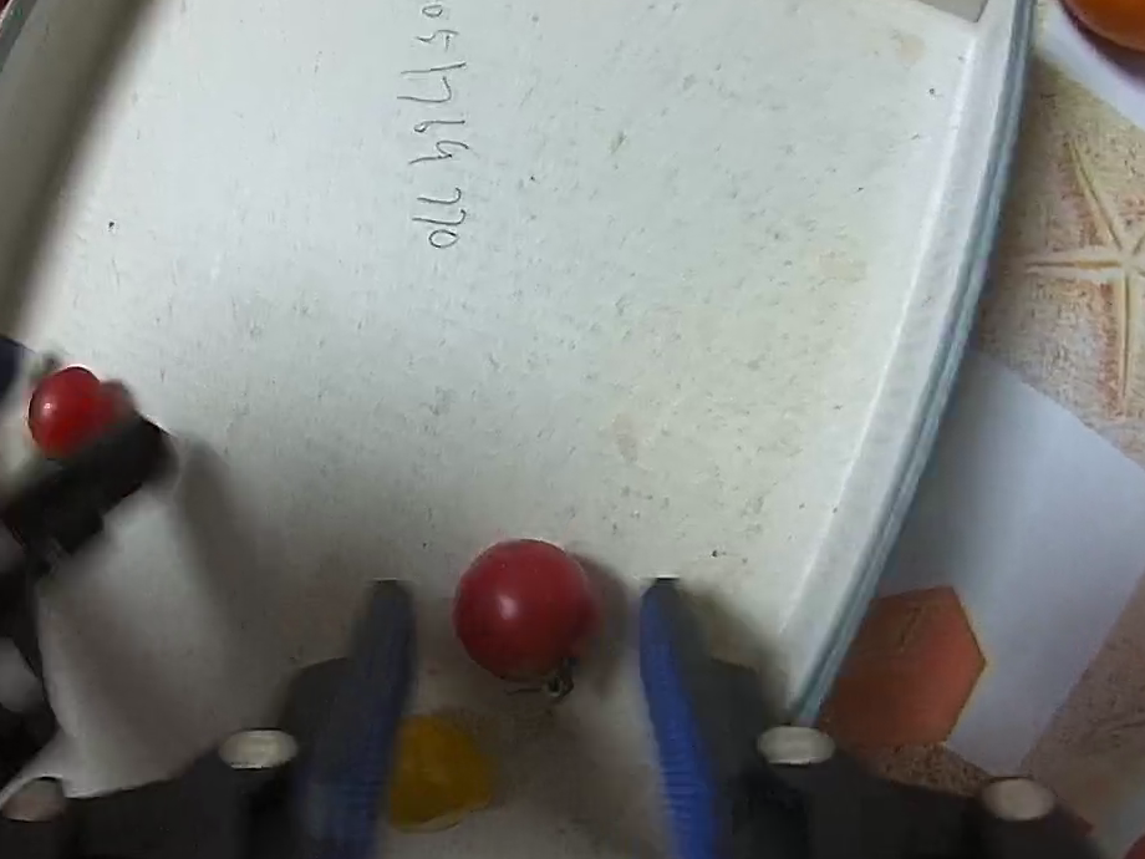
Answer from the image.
| the red tomato at (523,609) aperture needed | 0.9 in |
| depth at the tray | 5.4 in |
| range the red tomato at (523,609) to the tray at (488,159) | 3.2 in |
